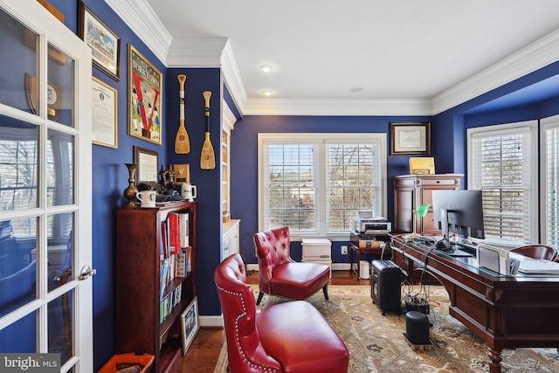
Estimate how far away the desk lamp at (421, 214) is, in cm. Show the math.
Endpoints: (424, 204), (409, 238)
True size ~ 40.2 cm
Size in the image = sqrt((424 - 409)**2 + (238 - 204)**2) = 37 px
Focal length ~ 250 px
Depth = focal length * true size / size in the image = 250 * 40.2 / 37 = 271.6 cm
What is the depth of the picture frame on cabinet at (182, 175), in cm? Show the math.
Endpoints: (180, 163), (180, 185)
True size ~ 21.5 cm
Size in the image = 185 - 163 = 22 px
Depth = focal length * true size / size in the image = 250 * 21.5 / 22 = 244.3 cm
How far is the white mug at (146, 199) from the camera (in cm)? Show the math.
Endpoints: (136, 197), (156, 197)
True size ~ 13.9 cm
Size in the image = 156 - 136 = 20 px
Depth = focal length * true size / size in the image = 250 * 13.9 / 20 = 173.8 cm
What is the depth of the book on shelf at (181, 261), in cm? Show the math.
Endpoints: (181, 249), (181, 277)
True size ~ 24.2 cm
Size in the image = 277 - 249 = 28 px
Depth = focal length * true size / size in the image = 250 * 24.2 / 28 = 216.1 cm
